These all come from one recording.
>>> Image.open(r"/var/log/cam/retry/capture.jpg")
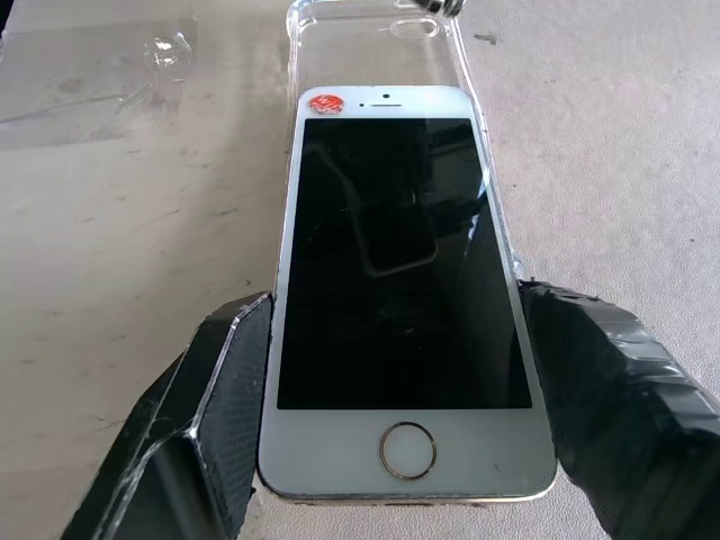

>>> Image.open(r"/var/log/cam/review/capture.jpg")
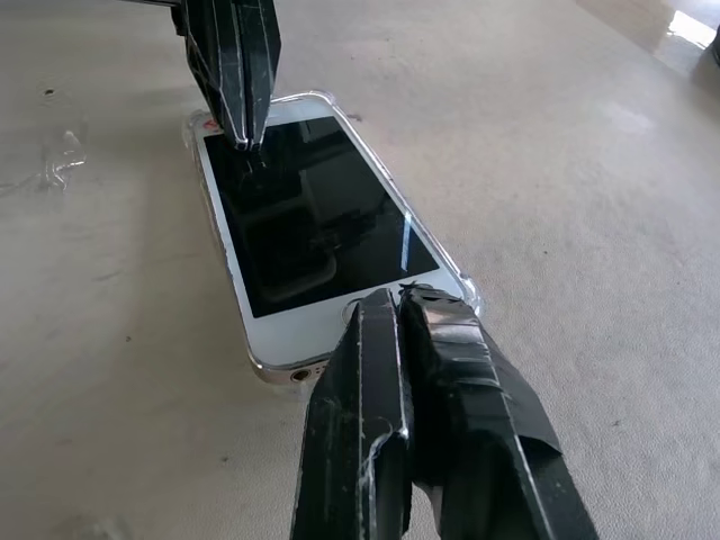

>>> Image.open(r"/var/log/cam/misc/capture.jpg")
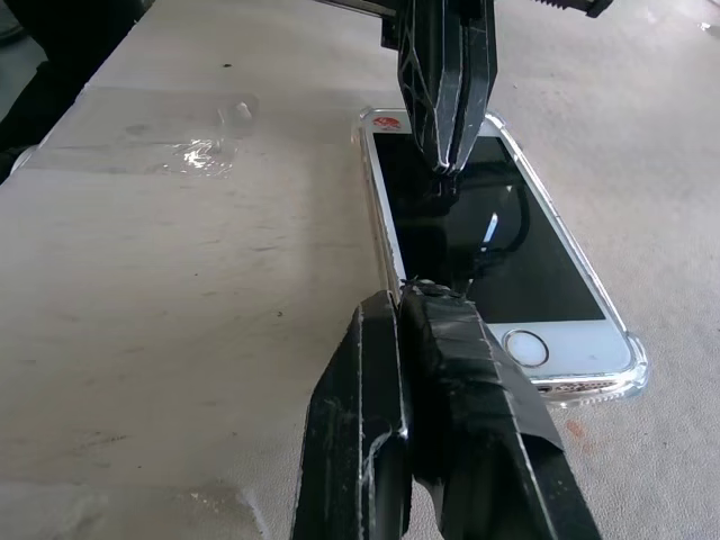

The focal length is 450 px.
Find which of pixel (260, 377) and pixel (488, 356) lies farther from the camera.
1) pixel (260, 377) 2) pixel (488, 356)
1
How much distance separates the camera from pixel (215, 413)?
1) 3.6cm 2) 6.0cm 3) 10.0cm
3
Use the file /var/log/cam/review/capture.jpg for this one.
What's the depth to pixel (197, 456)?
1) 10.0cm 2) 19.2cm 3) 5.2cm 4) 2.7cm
1
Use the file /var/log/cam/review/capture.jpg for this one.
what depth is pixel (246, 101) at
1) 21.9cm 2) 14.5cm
2
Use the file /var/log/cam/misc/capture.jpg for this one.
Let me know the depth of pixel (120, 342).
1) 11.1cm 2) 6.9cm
1
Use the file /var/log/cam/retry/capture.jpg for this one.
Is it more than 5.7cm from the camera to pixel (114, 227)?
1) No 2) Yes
2
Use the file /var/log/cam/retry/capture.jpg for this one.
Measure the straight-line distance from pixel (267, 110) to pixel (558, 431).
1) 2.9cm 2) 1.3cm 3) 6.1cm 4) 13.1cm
4
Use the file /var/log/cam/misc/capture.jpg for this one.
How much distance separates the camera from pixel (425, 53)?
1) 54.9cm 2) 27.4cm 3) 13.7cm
3
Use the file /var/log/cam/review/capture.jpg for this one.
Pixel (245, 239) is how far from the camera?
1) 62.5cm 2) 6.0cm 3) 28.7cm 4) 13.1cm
4
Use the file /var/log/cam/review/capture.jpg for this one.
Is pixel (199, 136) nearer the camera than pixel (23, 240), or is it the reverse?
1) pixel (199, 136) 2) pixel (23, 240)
2
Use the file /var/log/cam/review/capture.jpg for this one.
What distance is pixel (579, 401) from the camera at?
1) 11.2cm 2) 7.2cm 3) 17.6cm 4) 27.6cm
1
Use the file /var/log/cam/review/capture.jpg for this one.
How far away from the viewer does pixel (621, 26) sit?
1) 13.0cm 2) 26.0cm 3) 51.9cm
2
